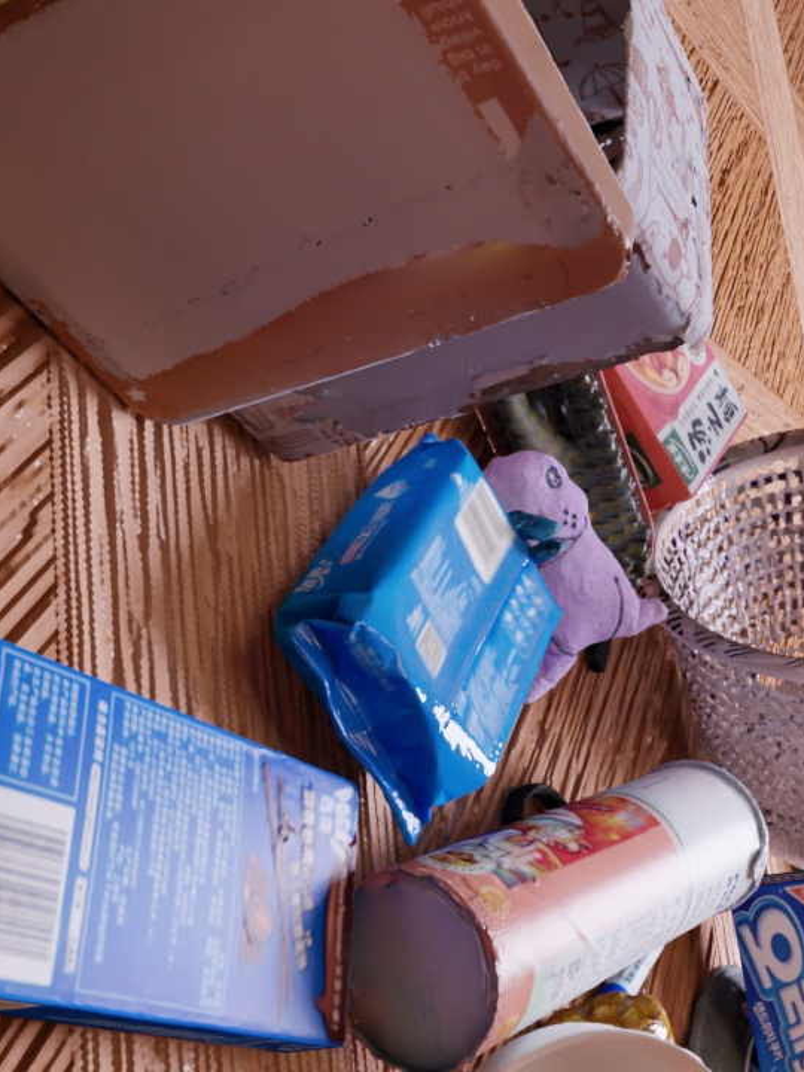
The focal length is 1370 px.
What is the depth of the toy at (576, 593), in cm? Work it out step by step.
Opposite edges: (493, 459), (610, 641)
Actual size ~ 9.8 cm
Size in the image = sqrt((610 - 493)**2 + (641 - 459)**2) = 216 px
Distance = focal length * actual size / size in the image = 1370 * 9.8 / 216 = 62.2 cm
